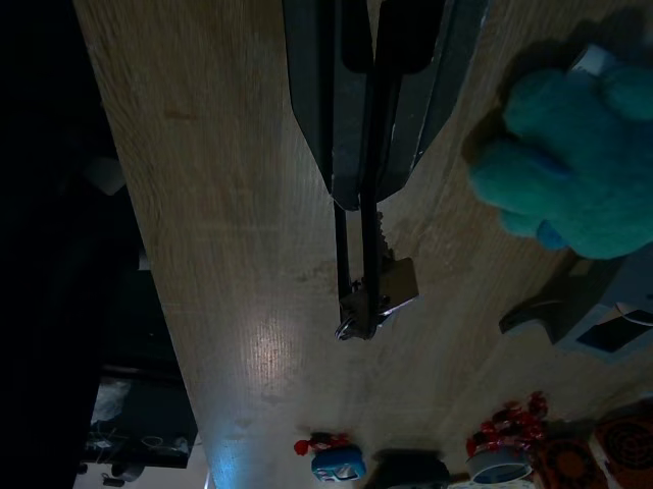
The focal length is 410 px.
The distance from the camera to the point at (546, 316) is 312 mm.
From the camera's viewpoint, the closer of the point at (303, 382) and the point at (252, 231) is the point at (252, 231).
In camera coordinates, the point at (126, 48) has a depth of 171 mm.
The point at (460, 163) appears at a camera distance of 217 mm.
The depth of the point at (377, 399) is 438 mm.
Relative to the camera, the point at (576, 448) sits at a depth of 498 mm.
